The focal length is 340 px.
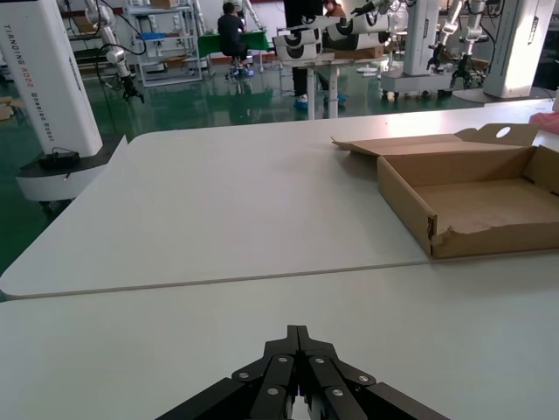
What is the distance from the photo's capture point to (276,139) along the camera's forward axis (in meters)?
0.770

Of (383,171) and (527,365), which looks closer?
(527,365)

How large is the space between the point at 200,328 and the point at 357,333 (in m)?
0.143

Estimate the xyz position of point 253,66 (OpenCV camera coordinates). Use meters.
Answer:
(-0.361, -2.177, 5.273)

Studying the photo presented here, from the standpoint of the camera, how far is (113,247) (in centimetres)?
44.0

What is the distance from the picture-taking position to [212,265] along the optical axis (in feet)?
1.300

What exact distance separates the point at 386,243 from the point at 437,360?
0.525 feet

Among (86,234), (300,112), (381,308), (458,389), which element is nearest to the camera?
(458,389)

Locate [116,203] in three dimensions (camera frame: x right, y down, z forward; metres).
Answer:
(-0.256, -0.008, 0.545)

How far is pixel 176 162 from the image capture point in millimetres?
686

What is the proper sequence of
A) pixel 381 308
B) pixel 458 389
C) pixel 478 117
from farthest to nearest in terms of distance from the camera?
1. pixel 478 117
2. pixel 381 308
3. pixel 458 389

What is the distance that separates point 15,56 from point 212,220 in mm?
1870

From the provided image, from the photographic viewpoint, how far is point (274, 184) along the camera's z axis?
1.874 feet

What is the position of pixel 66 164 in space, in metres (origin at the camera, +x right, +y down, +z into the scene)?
(-1.216, -0.250, 1.965)

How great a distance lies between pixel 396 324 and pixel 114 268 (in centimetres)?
31.5

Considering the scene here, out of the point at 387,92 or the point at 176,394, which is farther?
the point at 387,92

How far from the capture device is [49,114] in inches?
73.03

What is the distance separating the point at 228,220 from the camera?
48.0cm

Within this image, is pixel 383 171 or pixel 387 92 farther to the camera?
pixel 387 92

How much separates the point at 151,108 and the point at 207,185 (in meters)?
3.797

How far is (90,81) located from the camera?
4.704 m

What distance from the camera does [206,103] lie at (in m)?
4.048

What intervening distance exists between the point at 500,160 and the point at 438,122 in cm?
33.0
